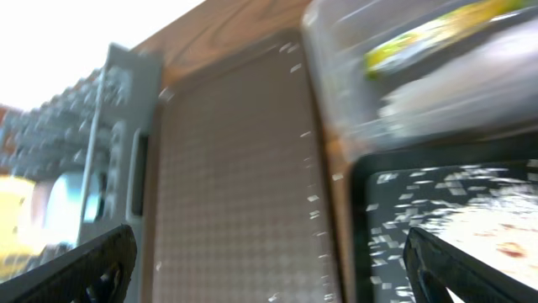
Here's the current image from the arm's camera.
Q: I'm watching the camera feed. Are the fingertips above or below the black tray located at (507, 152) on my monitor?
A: The fingertips appear below the black tray located at (507, 152) in the image.
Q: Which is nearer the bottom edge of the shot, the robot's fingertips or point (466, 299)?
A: Point (466, 299) is nearer the bottom of the shot than the robot's fingertips.
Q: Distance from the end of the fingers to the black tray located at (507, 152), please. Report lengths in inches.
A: Something like 9.0 inches.
